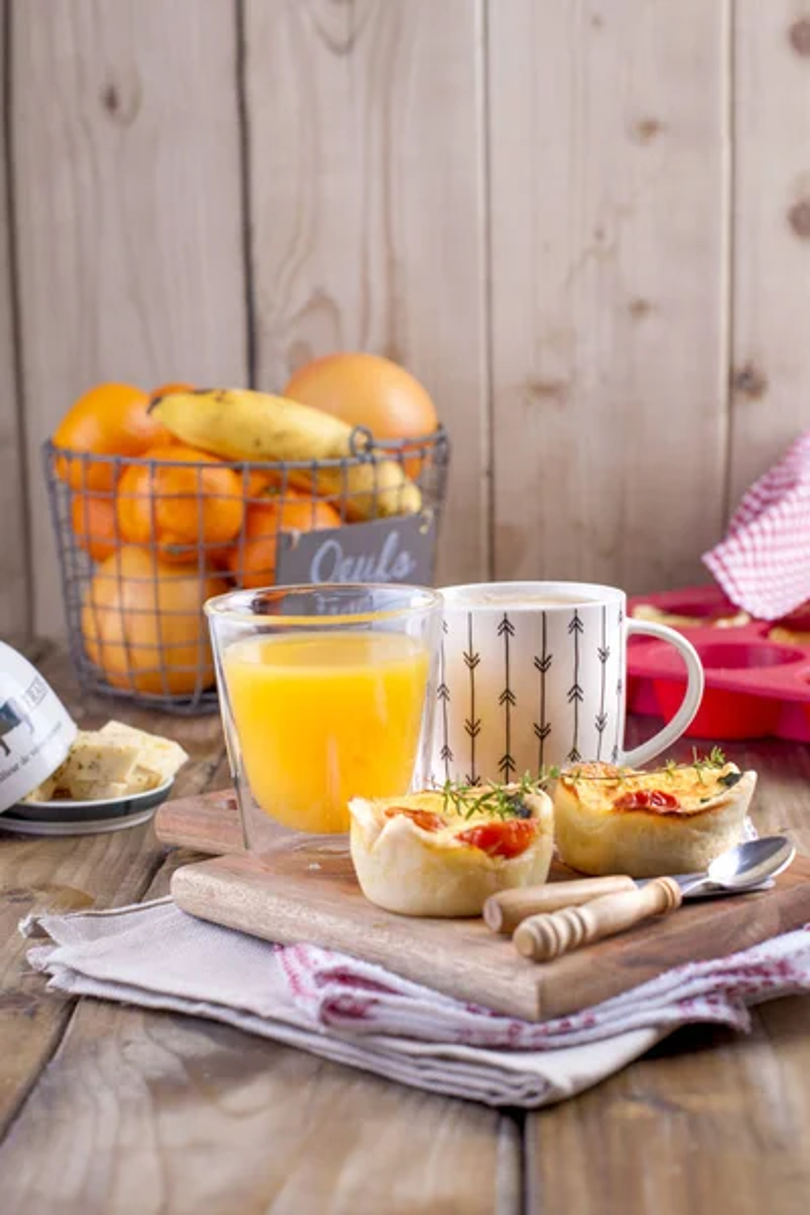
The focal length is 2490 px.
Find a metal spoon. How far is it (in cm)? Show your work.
Pixel: (651, 900)
Edge pixels: (515, 946), (794, 849)
Span in pixels = √((794 − 515)² + (946 − 849)²) = 295 px
Real span ≈ 10.9 cm
Depth = focal length × real span ÷ span in pixels = 2490 × 10.9 ÷ 295 = 92.0 cm
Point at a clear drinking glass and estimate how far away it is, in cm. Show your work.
Pixel: (325, 701)
Edge pixels: (264, 851), (363, 586)
Span in pixels = √((363 − 264)² + (851 − 586)²) = 283 px
Real span ≈ 11.7 cm
Depth = focal length × real span ÷ span in pixels = 2490 × 11.7 ÷ 283 = 102.9 cm
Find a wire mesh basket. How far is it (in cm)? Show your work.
Pixel: (201, 545)
Edge pixels: (67, 610), (444, 436)
Span in pixels = √((444 − 67)² + (610 − 436)²) = 415 px
Real span ≈ 24.2 cm
Depth = focal length × real span ÷ span in pixels = 2490 × 24.2 ÷ 415 = 145.2 cm
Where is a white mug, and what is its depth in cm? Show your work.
Pixel: (541, 681)
Edge pixels: (438, 695), (699, 659)
Span in pixels = √((699 − 438)² + (695 − 659)²) = 263 px
Real span ≈ 11.6 cm
Depth = focal length × real span ÷ span in pixels = 2490 × 11.6 ÷ 263 = 109.8 cm
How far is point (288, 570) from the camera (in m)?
1.411
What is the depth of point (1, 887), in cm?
109.8
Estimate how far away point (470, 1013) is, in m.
0.890
